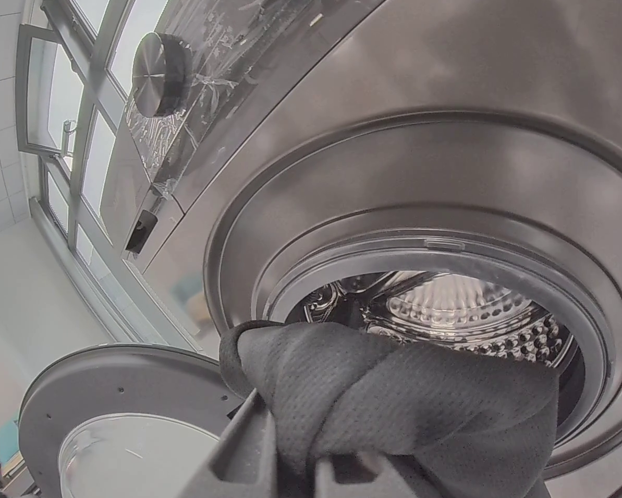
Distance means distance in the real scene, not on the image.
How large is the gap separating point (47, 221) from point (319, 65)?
4.634m

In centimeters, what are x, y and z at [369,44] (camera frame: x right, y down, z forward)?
(2.8, -9.0, 10.1)

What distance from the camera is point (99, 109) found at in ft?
3.767

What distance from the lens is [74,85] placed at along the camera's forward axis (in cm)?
130.5

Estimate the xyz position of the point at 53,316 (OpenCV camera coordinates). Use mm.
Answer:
(-3372, 949, 2607)

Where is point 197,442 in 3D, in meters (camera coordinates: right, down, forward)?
(-0.136, 0.242, 0.277)

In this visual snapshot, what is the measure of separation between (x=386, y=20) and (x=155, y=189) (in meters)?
0.214

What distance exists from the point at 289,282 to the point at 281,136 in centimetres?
11.4

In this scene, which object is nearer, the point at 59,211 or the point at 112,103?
the point at 112,103

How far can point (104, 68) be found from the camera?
115.6 cm

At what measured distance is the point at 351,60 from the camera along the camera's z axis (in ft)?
0.354

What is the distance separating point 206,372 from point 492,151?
13.42 inches

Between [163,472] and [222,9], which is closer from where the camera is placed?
[222,9]

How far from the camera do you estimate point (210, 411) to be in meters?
0.290

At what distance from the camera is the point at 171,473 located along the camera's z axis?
23.2cm

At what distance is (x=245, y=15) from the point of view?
10.5 cm

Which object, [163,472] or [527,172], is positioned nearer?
[527,172]

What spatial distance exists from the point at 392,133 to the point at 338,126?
2.7cm

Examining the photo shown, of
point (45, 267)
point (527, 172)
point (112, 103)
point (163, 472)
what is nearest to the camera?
point (527, 172)

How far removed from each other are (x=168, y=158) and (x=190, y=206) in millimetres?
45

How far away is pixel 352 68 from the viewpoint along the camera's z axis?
110mm

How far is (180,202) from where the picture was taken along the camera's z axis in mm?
213

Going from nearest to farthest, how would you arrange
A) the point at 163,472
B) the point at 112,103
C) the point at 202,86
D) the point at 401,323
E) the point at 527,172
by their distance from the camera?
the point at 527,172
the point at 202,86
the point at 163,472
the point at 401,323
the point at 112,103
